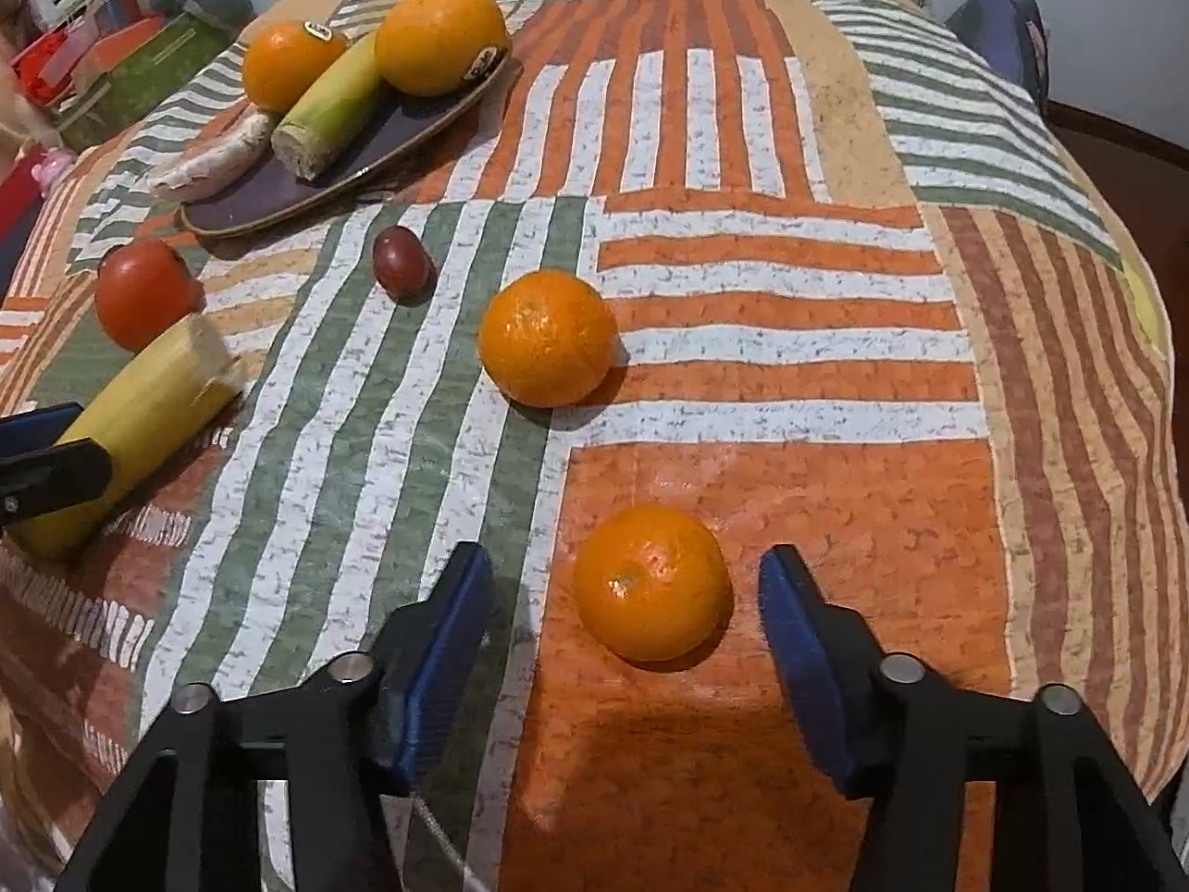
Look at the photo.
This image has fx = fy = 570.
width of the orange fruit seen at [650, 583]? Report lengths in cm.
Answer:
Side to side, the width of the orange fruit seen at [650, 583] is about 3.2 centimetres.
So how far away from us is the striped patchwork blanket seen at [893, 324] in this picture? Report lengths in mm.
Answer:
The distance from the camera to the striped patchwork blanket seen at [893, 324] is 155 millimetres.
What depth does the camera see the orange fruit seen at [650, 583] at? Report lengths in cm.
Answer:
The orange fruit seen at [650, 583] is at a depth of 11.1 centimetres.
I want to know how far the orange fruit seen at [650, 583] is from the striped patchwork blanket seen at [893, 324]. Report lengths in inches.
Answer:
Straight-line distance, the orange fruit seen at [650, 583] to the striped patchwork blanket seen at [893, 324]: 4.2 inches.
